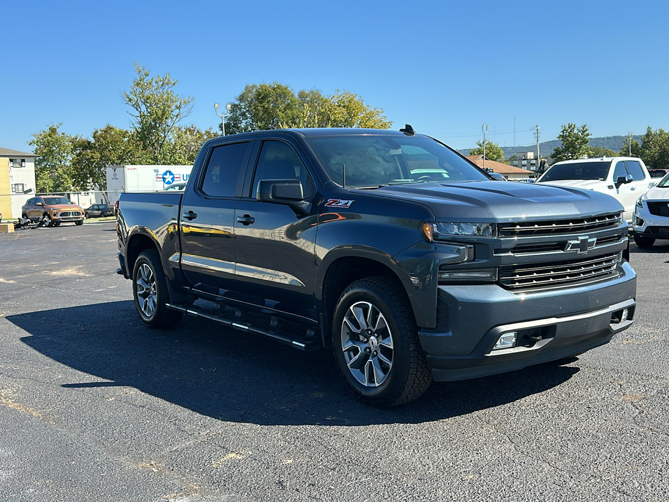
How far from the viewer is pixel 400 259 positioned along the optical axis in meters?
4.09

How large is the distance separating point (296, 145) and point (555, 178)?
12.5m

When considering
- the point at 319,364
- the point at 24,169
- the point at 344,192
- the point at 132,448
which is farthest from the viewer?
the point at 24,169

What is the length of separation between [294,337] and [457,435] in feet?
5.08

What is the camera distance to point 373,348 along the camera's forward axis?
14.4ft

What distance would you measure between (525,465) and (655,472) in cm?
62

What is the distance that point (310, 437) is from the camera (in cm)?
403

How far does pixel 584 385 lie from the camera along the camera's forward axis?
469 centimetres

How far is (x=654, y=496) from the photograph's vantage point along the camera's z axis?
305 centimetres

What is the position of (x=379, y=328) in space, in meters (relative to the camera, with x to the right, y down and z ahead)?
(0.29, 0.49, 4.35)

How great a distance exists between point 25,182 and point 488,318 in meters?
82.9

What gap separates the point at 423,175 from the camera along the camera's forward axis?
17.7ft

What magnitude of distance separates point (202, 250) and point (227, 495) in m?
3.21

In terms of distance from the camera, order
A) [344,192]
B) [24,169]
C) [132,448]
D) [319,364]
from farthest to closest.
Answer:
[24,169]
[319,364]
[344,192]
[132,448]

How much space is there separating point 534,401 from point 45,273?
11.2 m

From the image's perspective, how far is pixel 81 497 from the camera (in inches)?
133

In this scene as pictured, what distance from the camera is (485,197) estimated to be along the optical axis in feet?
14.0

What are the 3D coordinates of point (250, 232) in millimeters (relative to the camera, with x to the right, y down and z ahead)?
(-677, -150, 5544)

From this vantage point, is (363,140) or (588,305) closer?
(588,305)

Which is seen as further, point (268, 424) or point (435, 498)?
point (268, 424)

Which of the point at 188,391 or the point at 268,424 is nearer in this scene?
the point at 268,424

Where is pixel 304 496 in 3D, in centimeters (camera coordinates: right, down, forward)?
(-14, 117, 327)

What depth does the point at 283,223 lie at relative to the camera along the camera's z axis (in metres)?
5.15
